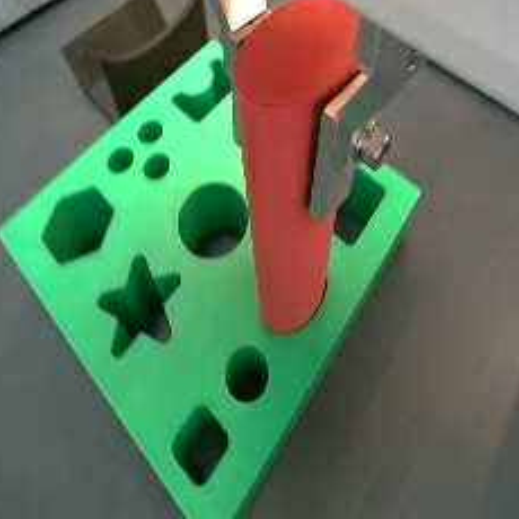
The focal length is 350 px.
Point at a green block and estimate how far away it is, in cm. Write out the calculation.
Location: (120, 242)
Edge pixels: (57, 177), (325, 367)
Span in pixels = √((325 - 57)² + (367 - 177)²) = 329 px
True span ≈ 23.3 cm
Distance = focal length × true span / span in pixels = 350 × 23.3 / 329 = 24.8 cm
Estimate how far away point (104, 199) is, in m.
0.275
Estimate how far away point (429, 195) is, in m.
0.332
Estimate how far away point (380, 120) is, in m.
0.373
